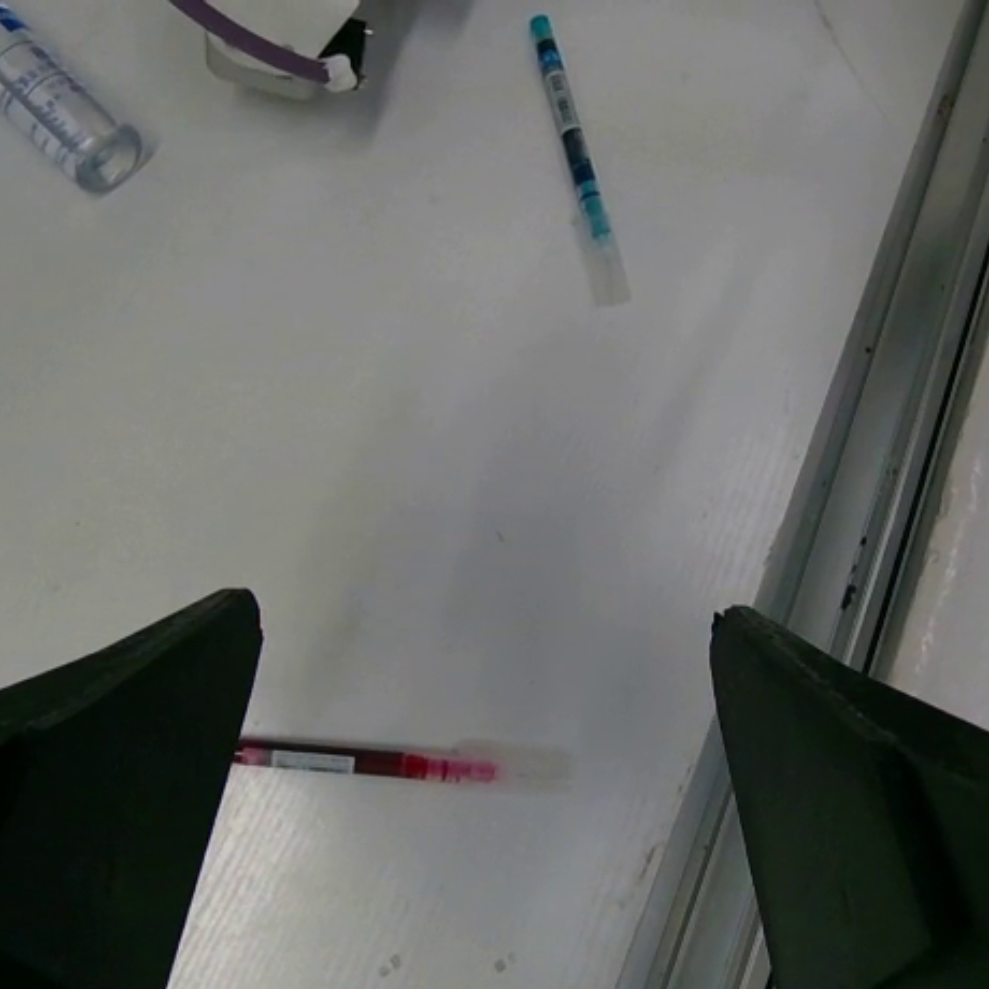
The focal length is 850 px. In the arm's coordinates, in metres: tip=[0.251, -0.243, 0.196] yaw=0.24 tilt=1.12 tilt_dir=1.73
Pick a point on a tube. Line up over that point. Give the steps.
Tube: at (41, 87)
Going straight down, the gripper lands at: (422, 674)
Offset right in the image ≈ -0.154 m
Offset up in the image ≈ 0.214 m
Image right, in the arm's axes = (cos(yaw), sin(yaw)) = (cos(0.24), sin(0.24)) = (0.971, 0.238)
Image up, in the arm's axes = (-sin(yaw), cos(yaw)) = (-0.238, 0.971)
Move = offset right × image right + offset up × image up = -0.154 × (0.971, 0.238) + 0.214 × (-0.238, 0.971) = (-0.200, 0.171) m
Target = tip + move = (0.251, -0.243) + (-0.200, 0.171) = (0.051, -0.072) m
Distance to move = √((-0.200)² + 0.171²) = 0.263 m
Lined up to begin with (within 0.02 m)? 0.263 ≥ 0.02, so no
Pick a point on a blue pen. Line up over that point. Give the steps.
Blue pen: at (577, 155)
Going straight down, the gripper lands at: (422, 674)
Offset right in the image ≈ 0.060 m
Offset up in the image ≈ 0.226 m
Image right, in the arm's axes = (cos(yaw), sin(yaw)) = (cos(0.24), sin(0.24)) = (0.971, 0.238)
Image up, in the arm's axes = (-sin(yaw), cos(yaw)) = (-0.238, 0.971)
Move = offset right × image right + offset up × image up = 0.060 × (0.971, 0.238) + 0.226 × (-0.238, 0.971) = (0.004, 0.234) m
Target = tip + move = (0.251, -0.243) + (0.004, 0.234) = (0.255, -0.009) m
Distance to move = √(0.004² + 0.234²) = 0.234 m
Lined up to begin with (within 0.02 m)? 0.234 ≥ 0.02, so no
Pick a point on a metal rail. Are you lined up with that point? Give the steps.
Metal rail: at (901, 431)
Going straight down, the gripper lands at: (422, 674)
Offset right in the image ≈ 0.217 m
Offset up in the image ≈ 0.115 m
Image right, in the arm's axes = (cos(yaw), sin(yaw)) = (cos(0.24), sin(0.24)) = (0.971, 0.238)
Image up, in the arm's axes = (-sin(yaw), cos(yaw)) = (-0.238, 0.971)
Move = offset right × image right + offset up × image up = 0.217 × (0.971, 0.238) + 0.115 × (-0.238, 0.971) = (0.183, 0.163) m
Target = tip + move = (0.251, -0.243) + (0.183, 0.163) = (0.434, -0.080) m
Distance to move = √(0.183² + 0.163²) = 0.245 m
Lined up (within 0.02 m)? 0.245 ≥ 0.02, so no
